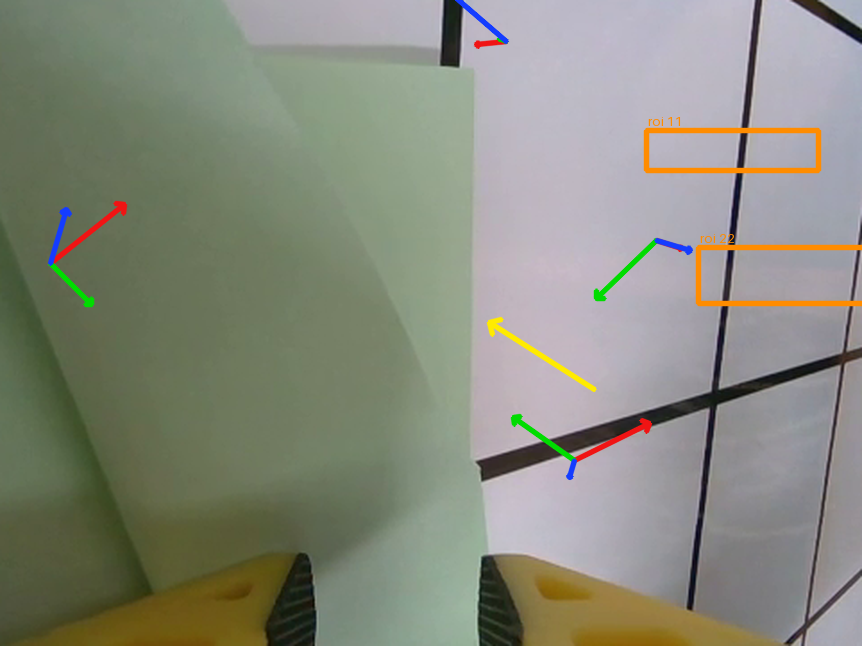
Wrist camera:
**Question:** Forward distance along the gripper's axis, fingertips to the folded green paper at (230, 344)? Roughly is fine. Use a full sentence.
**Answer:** In the pointing direction, the distance still to close between the jaws and the folded green paper at (230, 344) is 1 cm.

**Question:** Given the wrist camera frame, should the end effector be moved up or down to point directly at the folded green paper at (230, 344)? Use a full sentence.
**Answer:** To point straight at the folded green paper at (230, 344), the robot's hand shifts in its camera picture up.

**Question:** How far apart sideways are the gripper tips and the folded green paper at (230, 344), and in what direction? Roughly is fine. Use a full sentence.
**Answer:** Taken left-right from the claw, the folded green paper at (230, 344) is located 2 cm to the left.

